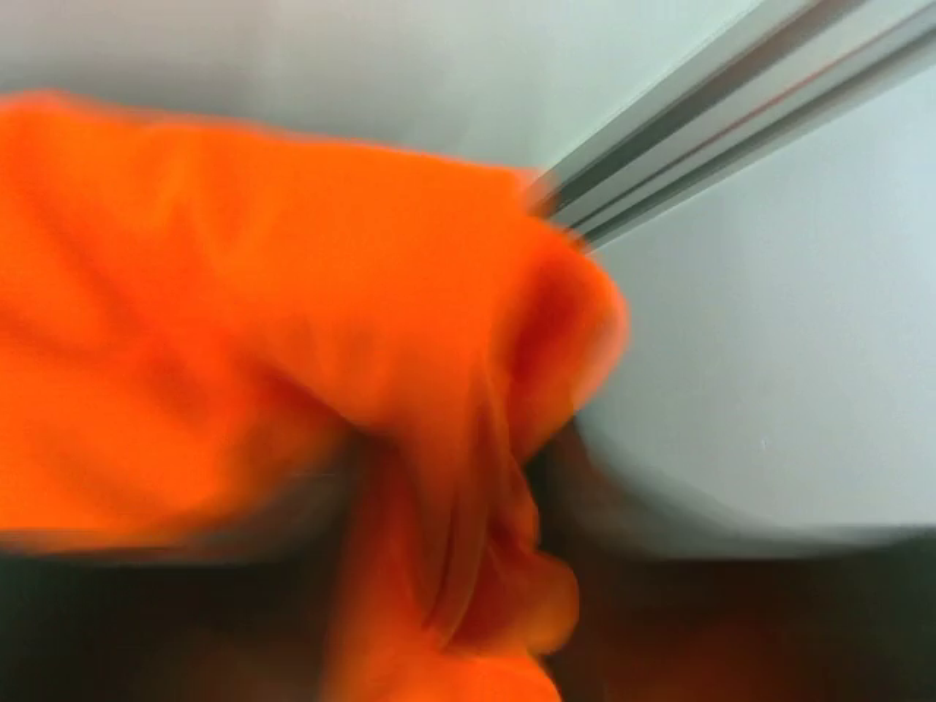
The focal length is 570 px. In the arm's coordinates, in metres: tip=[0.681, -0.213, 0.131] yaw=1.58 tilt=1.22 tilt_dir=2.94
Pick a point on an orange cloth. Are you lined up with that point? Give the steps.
Orange cloth: pixel (228, 293)
Where the gripper would land, going straight down: (457, 432)
Gap right in the image: about -0.059 m
Gap up in the image: about 0.026 m
Image right, in the arm's axes = (cos(yaw), sin(yaw)) = (cos(1.58), sin(1.58)) = (-0.009, 1.000)
Image up, in the arm's axes = (-sin(yaw), cos(yaw)) = (-1.000, -0.009)
Move = gap right * image right + gap up * image up = -0.059 * (-0.009, 1.000) + 0.026 * (-1.000, -0.009) = (-0.025, -0.059) m
Goal = tip + move = (0.681, -0.213) + (-0.025, -0.059) = (0.656, -0.272) m
Distance to move = sqrt((-0.025)^2 + (-0.059)^2) = 0.064 m
Lined up (within 0.02 m)? 0.064 >= 0.02, so no
